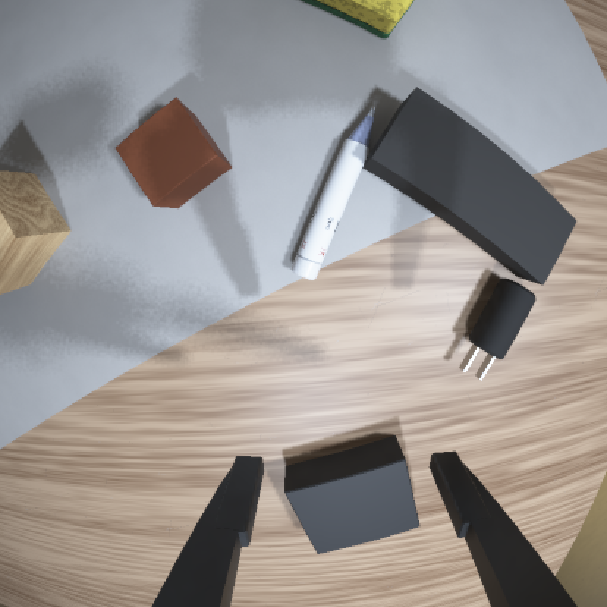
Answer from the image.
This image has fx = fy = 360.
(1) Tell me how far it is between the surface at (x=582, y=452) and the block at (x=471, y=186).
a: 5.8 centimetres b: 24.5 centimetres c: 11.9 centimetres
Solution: b: 24.5 centimetres
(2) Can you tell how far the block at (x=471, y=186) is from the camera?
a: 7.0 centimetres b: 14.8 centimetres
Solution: b: 14.8 centimetres
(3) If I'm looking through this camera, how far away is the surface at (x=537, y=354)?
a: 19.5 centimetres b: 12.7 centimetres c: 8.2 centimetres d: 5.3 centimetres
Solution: a: 19.5 centimetres
